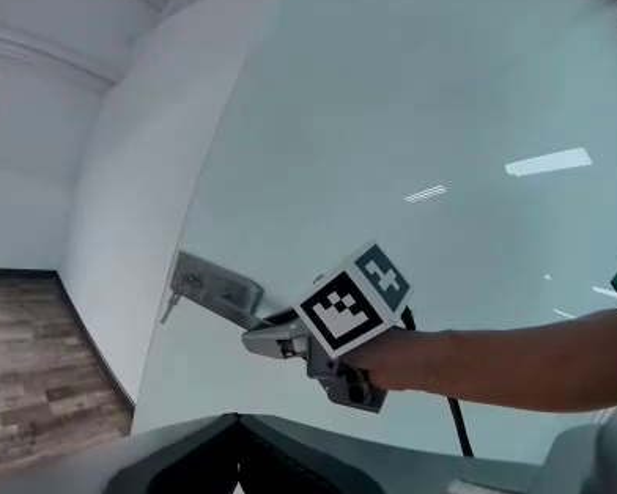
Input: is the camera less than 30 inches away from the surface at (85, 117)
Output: no
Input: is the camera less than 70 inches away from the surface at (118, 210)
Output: yes
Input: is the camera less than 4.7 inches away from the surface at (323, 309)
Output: no
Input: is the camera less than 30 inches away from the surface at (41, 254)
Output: no
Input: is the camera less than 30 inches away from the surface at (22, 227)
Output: no
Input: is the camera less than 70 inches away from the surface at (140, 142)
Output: yes
